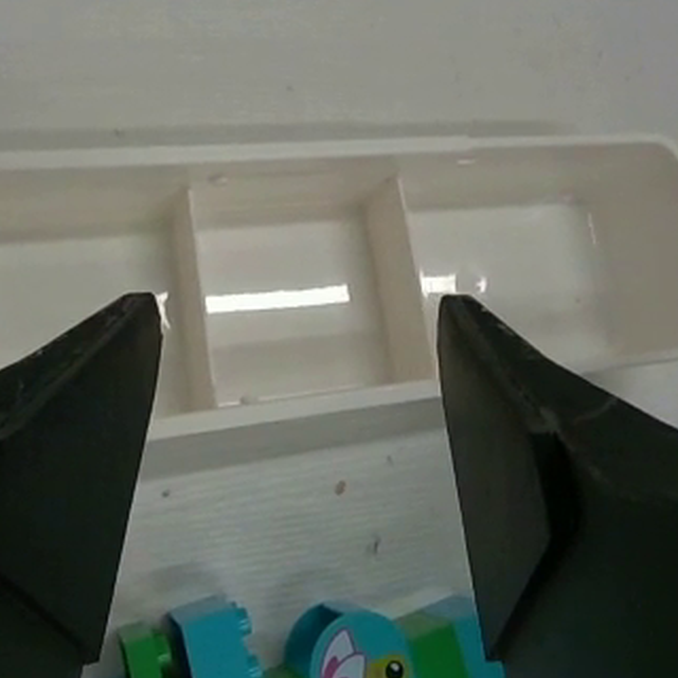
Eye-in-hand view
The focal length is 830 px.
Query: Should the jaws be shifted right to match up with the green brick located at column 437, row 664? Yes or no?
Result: Yes
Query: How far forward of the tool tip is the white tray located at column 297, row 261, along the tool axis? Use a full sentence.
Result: In the gripper's forward direction, the gap from the tips to the white tray located at column 297, row 261 measures 5.1 inches.
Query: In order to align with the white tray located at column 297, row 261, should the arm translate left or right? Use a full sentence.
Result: For alignment with the white tray located at column 297, row 261, the direction of travel is left.
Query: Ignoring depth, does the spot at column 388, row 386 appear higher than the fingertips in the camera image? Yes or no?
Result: No.
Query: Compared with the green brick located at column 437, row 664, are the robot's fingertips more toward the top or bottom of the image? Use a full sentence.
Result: The robot's fingertips are closer to the top edge than the green brick located at column 437, row 664.
